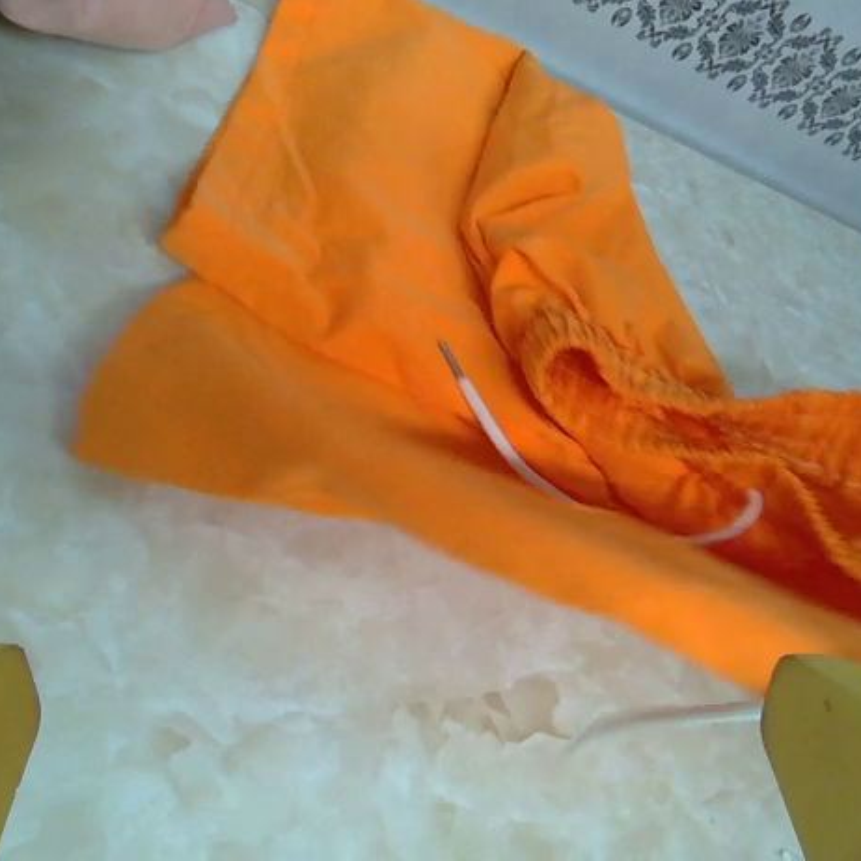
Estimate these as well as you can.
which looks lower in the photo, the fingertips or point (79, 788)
point (79, 788)
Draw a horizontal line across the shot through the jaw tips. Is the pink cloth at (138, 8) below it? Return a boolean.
false
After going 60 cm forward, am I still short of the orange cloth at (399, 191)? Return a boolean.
false
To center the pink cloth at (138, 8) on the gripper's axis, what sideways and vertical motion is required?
11.1 cm left / 9.4 cm up
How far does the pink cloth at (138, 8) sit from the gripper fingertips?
31.8 cm
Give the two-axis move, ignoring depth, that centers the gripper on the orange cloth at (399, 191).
0.0 cm left / 1.1 cm up
